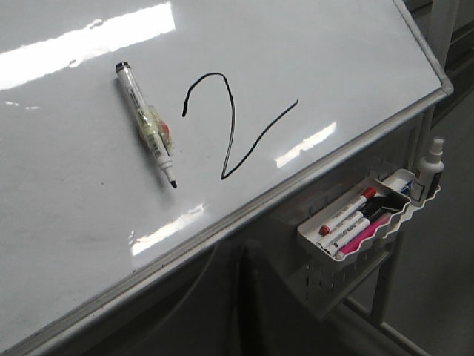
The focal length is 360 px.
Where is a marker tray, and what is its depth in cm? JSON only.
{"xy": [308, 235], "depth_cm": 55.8}
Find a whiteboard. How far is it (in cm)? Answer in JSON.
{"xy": [91, 211], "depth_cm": 33.5}
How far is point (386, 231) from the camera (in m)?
0.591
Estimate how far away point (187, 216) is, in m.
0.373
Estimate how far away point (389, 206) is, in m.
0.614
